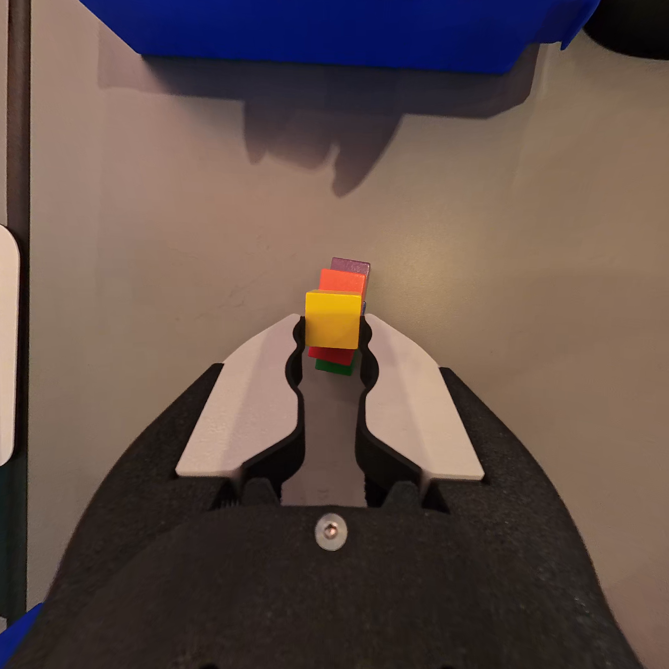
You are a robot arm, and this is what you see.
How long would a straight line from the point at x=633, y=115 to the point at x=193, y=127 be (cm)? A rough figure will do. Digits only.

29

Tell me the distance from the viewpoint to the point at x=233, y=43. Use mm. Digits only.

185

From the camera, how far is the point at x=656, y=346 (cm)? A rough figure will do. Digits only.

18

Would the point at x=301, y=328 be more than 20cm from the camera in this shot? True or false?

False.

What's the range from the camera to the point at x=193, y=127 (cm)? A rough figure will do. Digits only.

21

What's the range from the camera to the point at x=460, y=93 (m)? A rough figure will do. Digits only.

0.18

